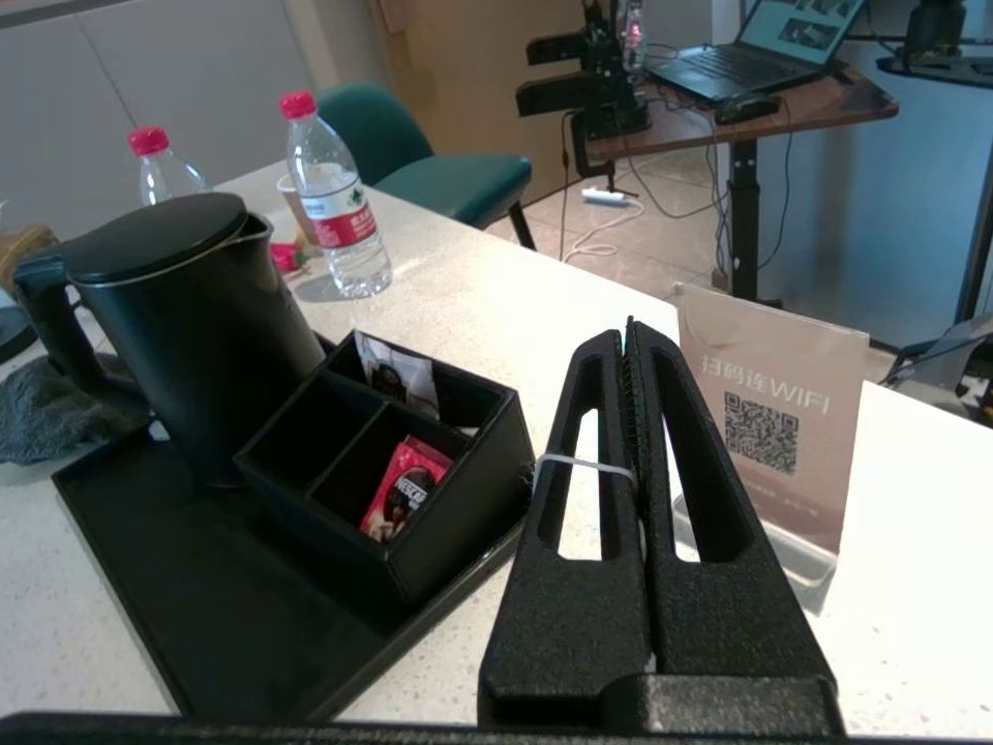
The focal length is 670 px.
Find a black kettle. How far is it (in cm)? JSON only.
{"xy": [170, 272], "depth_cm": 42.7}
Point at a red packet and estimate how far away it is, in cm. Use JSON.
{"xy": [414, 474], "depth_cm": 42.3}
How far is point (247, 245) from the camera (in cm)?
45.8
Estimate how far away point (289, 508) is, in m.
0.432
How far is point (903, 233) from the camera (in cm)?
147.6
